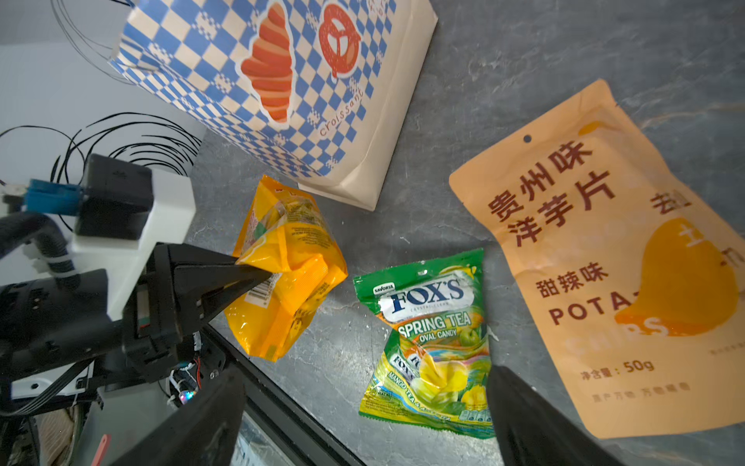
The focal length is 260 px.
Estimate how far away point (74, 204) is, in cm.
12.3
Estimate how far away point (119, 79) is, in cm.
54.0
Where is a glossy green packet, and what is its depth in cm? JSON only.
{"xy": [428, 384], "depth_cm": 22.7}
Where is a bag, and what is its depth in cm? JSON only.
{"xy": [624, 258], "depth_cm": 20.5}
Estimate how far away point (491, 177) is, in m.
0.257
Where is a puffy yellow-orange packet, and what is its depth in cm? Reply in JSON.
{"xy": [285, 243], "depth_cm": 22.5}
